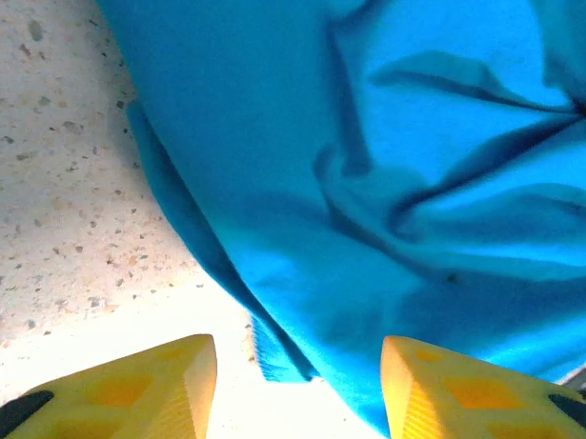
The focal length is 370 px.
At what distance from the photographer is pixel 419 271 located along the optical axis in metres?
0.191

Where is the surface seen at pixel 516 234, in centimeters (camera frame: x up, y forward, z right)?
(-0.8, 19.2, 11.7)

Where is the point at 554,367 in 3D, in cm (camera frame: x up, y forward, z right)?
(-8.3, 20.6, 14.7)

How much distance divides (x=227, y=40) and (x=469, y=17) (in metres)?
0.103

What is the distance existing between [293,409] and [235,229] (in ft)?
0.377

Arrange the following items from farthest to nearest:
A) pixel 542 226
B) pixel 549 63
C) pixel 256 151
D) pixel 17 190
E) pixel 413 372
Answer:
pixel 542 226 > pixel 549 63 > pixel 256 151 > pixel 17 190 > pixel 413 372

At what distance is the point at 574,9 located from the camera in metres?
0.160

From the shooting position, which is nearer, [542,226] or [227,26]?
[227,26]

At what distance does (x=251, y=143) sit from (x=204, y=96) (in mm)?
24

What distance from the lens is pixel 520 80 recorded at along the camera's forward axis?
17.1cm

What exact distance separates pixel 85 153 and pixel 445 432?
0.415ft

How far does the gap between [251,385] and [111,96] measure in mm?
141

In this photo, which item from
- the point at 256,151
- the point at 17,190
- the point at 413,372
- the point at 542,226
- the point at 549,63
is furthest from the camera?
the point at 542,226

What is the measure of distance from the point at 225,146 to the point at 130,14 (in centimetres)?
5.1

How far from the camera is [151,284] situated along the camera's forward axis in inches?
5.66

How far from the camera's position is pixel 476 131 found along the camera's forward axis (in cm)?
17.7

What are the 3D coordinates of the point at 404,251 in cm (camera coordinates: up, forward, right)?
(-1.6, 18.4, 5.5)

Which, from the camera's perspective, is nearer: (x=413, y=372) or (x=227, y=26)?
(x=413, y=372)

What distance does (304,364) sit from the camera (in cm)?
18.7

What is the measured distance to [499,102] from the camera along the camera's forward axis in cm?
17.6

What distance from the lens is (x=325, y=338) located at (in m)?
0.173

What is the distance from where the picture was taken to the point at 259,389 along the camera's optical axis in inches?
7.24

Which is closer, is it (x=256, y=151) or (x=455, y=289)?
(x=256, y=151)
